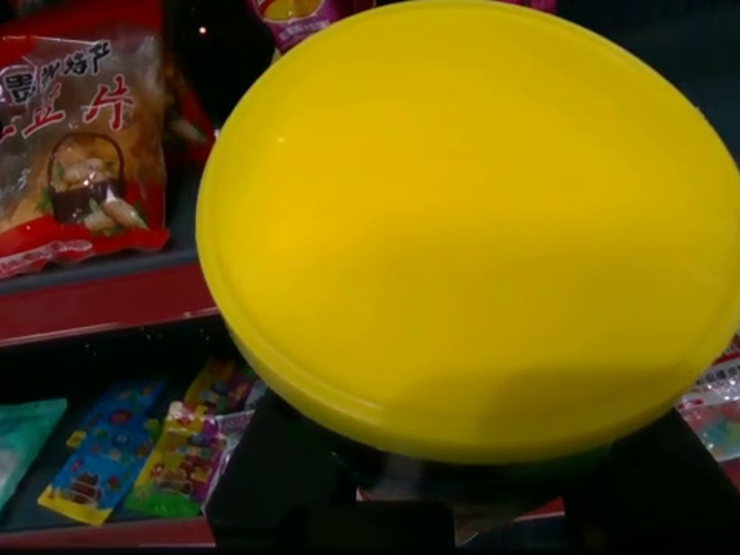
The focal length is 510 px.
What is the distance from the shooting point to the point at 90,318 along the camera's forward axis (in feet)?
1.337

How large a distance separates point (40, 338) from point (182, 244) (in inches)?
5.60

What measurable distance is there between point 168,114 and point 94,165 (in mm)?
118

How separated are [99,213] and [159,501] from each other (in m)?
0.469

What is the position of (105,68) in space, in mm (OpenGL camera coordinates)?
(-226, 180, -455)

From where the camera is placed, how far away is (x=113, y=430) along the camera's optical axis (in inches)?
31.93

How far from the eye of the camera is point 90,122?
43.2 centimetres

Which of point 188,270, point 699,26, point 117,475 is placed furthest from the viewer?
point 117,475

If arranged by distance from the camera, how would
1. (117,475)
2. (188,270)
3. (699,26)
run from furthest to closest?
(117,475) → (699,26) → (188,270)

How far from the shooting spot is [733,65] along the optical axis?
0.411m

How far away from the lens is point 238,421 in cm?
73.5

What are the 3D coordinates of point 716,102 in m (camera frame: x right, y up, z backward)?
(0.269, 0.136, -0.369)

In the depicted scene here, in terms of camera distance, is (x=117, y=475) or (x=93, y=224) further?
(x=117, y=475)

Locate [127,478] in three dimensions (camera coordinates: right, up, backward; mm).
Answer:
(-349, -292, -752)

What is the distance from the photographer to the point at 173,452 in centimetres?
74.4

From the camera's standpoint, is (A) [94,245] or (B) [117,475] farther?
(B) [117,475]

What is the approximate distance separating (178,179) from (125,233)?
110 mm

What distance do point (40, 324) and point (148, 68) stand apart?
23.7cm

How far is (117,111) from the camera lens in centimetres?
43.6

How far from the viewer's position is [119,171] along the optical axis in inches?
16.42

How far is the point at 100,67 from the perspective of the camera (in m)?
0.457

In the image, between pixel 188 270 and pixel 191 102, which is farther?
pixel 191 102

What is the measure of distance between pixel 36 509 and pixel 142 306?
58.9 centimetres
